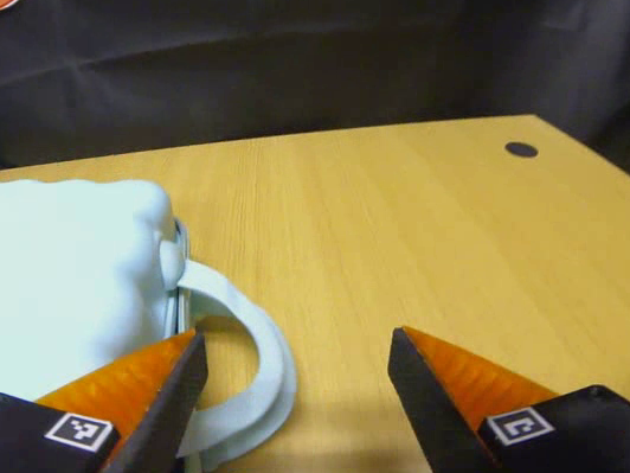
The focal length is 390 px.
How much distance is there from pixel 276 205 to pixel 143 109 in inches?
12.08

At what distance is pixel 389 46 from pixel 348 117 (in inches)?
5.85

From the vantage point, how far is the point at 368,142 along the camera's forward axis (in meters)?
0.551

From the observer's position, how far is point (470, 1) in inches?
18.34

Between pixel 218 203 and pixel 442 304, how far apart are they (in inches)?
11.08

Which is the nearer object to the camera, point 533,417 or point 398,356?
point 533,417

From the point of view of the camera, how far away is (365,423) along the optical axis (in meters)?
0.222

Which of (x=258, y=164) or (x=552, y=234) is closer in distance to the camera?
(x=552, y=234)

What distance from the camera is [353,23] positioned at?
1.569 ft

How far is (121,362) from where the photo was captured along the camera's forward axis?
0.123 metres

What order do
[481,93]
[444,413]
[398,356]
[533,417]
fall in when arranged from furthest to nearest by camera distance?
1. [481,93]
2. [398,356]
3. [444,413]
4. [533,417]

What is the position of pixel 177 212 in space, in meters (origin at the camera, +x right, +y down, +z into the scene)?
(-0.163, -0.029, 0.426)

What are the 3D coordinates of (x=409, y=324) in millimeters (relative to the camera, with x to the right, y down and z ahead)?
(74, 80, 287)

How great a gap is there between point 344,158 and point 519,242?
27.3 cm

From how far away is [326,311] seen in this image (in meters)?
0.305

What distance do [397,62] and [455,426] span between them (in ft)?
1.913

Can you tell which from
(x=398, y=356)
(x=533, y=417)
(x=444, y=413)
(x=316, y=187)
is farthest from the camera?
(x=316, y=187)

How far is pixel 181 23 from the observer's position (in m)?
0.443

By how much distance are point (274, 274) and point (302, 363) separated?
105 millimetres

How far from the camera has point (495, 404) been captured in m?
0.096

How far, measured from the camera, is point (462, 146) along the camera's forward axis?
0.528m

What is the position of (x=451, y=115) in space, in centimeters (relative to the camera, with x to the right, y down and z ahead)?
(24.6, -23.6, 60.9)

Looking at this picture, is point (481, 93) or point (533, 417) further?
point (481, 93)
